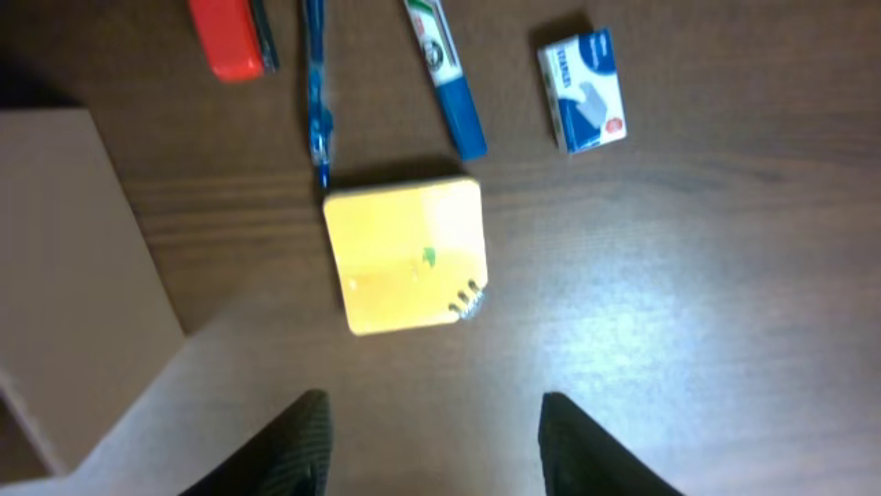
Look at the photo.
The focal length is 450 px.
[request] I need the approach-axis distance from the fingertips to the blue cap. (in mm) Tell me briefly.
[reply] That'd be 151 millimetres.
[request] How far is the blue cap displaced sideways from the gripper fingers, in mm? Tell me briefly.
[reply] About 8 millimetres right, I think.
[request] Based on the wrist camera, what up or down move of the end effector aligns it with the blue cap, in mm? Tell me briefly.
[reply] Target offset 49 millimetres up.
